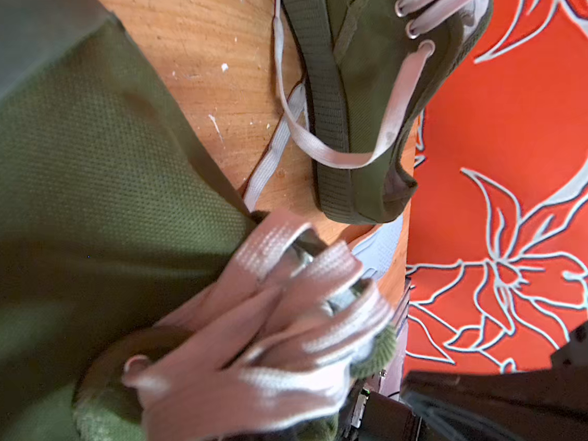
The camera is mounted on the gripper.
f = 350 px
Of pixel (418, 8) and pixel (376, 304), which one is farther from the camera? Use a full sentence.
Comparing how far pixel (376, 304) and pixel (418, 8) are from the camera, the farther is pixel (418, 8).
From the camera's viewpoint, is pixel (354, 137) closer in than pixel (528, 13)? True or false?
true
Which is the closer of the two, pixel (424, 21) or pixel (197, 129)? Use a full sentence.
Out of pixel (424, 21) and pixel (197, 129), closest to the camera is pixel (197, 129).
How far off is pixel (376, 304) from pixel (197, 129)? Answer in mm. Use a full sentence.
Measured point to point, pixel (197, 129) and pixel (376, 304) are 107 mm apart.
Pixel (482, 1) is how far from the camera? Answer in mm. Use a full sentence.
The camera sees pixel (482, 1) at a depth of 201 mm.
